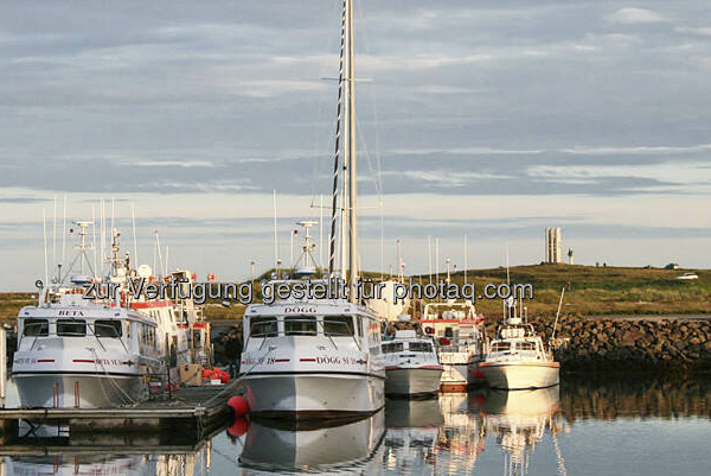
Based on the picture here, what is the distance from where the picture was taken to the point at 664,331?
7997 cm

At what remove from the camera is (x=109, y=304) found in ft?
162

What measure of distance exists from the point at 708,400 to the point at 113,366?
81.4 feet

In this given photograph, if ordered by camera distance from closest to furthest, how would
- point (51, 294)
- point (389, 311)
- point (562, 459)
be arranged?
point (562, 459), point (51, 294), point (389, 311)

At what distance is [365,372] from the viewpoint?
47.4m

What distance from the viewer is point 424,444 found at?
4557 cm

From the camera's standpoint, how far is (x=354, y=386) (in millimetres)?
47289

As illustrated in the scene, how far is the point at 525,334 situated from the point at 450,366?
869cm

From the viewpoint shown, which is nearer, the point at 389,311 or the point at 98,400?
the point at 98,400

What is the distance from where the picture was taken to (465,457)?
1671 inches

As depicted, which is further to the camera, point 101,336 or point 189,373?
point 189,373

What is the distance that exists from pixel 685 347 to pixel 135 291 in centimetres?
2978

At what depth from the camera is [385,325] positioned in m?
71.5

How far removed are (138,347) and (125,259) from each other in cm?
1149

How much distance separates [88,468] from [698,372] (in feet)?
138

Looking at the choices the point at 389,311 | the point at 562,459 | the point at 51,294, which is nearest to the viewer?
the point at 562,459

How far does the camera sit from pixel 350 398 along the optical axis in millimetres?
47390

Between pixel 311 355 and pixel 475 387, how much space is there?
2298 cm

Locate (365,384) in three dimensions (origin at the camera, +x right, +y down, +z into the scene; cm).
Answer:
(32, 465, 4777)

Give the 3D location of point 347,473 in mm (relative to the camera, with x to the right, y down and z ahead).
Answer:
(-201, 6020, 38504)

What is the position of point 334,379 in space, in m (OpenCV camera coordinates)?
(-0.65, 4.39, 46.64)

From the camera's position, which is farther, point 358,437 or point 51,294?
point 51,294

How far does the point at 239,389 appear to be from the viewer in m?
54.3
